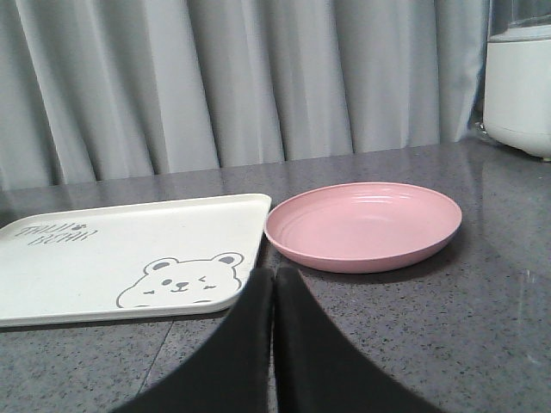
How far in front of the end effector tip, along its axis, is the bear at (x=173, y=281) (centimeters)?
25.2 cm
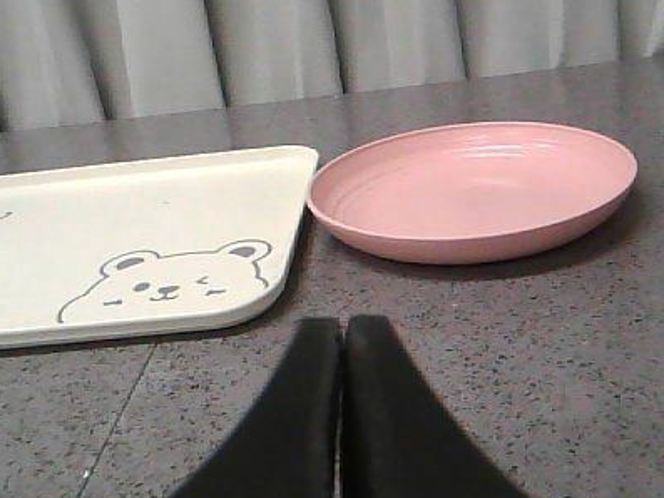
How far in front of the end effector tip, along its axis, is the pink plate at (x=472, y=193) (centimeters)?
39.0 cm
